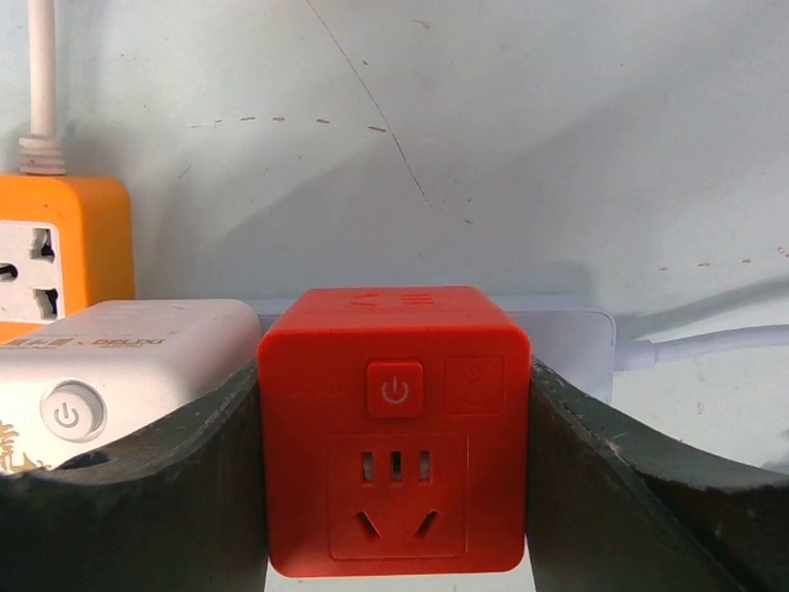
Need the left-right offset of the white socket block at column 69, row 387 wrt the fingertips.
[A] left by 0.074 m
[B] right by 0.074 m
A
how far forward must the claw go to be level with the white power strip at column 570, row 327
0.021 m
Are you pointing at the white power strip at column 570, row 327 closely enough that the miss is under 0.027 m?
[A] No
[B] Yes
A
